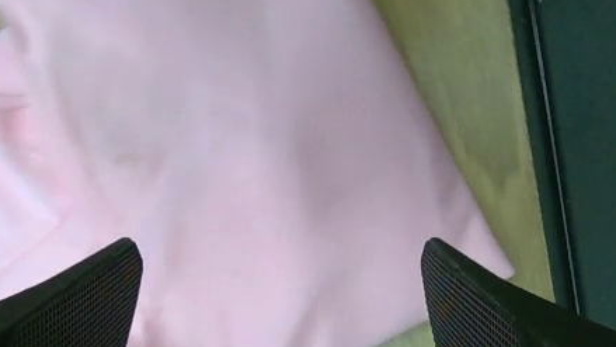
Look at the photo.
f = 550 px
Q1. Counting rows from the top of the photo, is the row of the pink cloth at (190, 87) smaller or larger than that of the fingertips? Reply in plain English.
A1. The row number is smaller for the pink cloth at (190, 87).

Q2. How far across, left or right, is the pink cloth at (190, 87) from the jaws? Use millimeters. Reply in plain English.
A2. Roughly 53 mm left for the pink cloth.

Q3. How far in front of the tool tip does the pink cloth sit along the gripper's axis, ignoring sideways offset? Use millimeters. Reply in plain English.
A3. The pink cloth: 145 mm.

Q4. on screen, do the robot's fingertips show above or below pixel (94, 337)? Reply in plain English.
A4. The robot's fingertips appear above pixel (94, 337) in the photo.

